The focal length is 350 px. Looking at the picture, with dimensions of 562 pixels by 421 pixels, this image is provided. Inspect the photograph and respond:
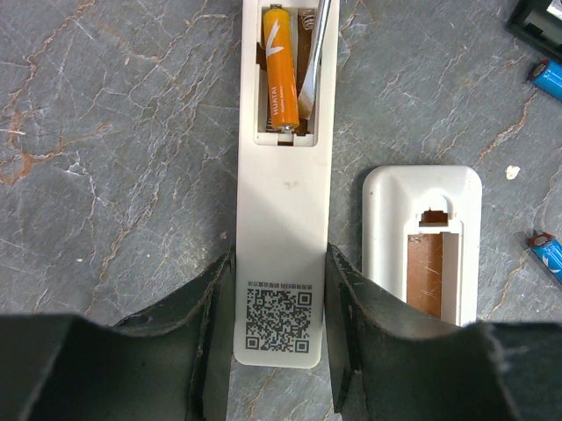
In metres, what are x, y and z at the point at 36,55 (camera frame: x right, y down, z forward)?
(-0.102, -0.063, 0.139)

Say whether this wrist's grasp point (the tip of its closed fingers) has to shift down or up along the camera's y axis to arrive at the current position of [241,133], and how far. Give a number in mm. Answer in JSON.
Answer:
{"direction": "up", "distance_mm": 49}

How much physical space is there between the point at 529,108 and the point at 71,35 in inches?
7.95

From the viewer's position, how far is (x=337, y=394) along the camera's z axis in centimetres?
10.0

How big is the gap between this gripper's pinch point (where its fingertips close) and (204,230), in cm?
3.5

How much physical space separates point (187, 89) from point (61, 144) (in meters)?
0.058

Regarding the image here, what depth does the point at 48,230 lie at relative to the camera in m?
0.145

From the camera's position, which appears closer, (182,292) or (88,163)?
(182,292)

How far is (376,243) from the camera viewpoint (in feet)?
0.465

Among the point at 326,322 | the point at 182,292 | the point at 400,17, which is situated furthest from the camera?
the point at 400,17

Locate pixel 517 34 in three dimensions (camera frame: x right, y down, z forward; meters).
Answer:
(0.102, -0.078, 0.150)

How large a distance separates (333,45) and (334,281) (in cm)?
8.6

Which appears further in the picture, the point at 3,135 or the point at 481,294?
the point at 481,294

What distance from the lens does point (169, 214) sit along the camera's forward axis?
0.488ft

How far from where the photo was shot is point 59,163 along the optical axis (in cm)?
14.3

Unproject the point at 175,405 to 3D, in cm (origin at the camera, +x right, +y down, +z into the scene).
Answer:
(-2.1, 3.7, 6.4)

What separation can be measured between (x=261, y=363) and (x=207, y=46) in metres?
0.133

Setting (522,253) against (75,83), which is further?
(522,253)

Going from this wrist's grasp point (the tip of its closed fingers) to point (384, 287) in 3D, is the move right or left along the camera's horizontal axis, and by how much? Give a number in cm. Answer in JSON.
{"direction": "right", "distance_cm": 4.3}

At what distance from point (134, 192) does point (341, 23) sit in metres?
0.114

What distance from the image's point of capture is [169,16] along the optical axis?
141 mm

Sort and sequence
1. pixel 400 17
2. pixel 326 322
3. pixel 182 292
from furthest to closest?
pixel 400 17 → pixel 326 322 → pixel 182 292

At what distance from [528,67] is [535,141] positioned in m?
0.034

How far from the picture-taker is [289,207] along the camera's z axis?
13.2cm

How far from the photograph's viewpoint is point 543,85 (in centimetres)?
15.1

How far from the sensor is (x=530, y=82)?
156 mm

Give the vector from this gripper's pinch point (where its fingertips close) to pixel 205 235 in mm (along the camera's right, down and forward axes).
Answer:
(-33, -9, 2)
